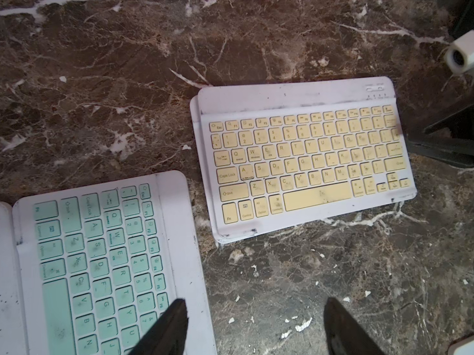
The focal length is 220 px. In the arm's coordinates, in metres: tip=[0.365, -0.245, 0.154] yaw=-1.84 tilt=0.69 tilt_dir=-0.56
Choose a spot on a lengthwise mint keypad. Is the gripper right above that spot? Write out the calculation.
Lengthwise mint keypad: pixel (101, 238)
Spot straight below the gripper: (224, 264)
Error right in the image ≈ -0.115 m
Error up in the image ≈ 0.026 m
Image right, in the arm's axes = (cos(yaw), sin(yaw)) = (cos(-1.84), sin(-1.84)) = (-0.266, -0.964)
Image up, in the arm's axes = (-sin(yaw), cos(yaw)) = (0.964, -0.266)
Move = error right × image right + error up × image up = -0.115 × (-0.266, -0.964) + 0.026 × (0.964, -0.266) = (0.056, 0.104) m
Goal = tip + move = (0.365, -0.245) + (0.056, 0.104) = (0.421, -0.141) m
Length of the move = √(0.056² + 0.104²) = 0.118 m
Lined up (within 0.02 m)? 0.118 ≥ 0.02, so no
